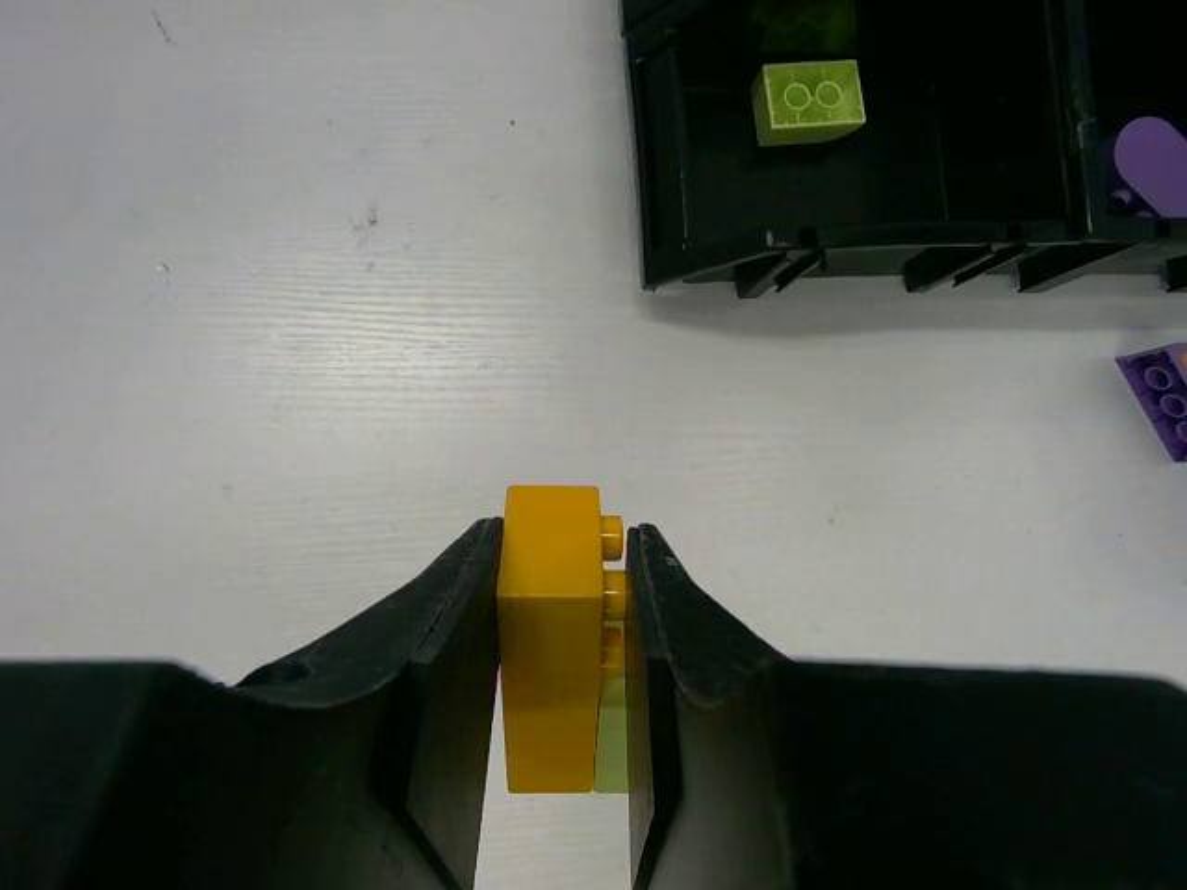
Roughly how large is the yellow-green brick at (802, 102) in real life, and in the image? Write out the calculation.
Real size ≈ 5.2 cm
Edges: (753, 106), (860, 98)
Size in pixels = sqrt((860 - 753)^2 + (106 - 98)^2) = 107 px
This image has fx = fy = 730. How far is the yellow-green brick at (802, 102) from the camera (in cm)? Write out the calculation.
Distance from the camera = focal length * real size / size in pixels = 730 * 5.2 / 107 = 35.5 cm
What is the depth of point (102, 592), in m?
0.32
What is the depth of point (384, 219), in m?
0.34
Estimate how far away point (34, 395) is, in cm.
31.8
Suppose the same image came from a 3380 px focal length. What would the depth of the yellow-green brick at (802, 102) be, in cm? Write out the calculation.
Distance from the camera = focal length * real size / size in pixels = 3380 * 5.2 / 107 = 164.3 cm
